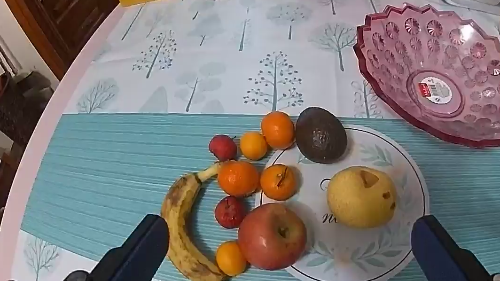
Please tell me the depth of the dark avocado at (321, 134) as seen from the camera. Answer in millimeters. 311 millimeters
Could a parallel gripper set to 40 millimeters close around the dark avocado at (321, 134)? no
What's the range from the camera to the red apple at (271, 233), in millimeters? 249 millimeters
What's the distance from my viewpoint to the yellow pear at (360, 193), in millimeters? 263 millimeters
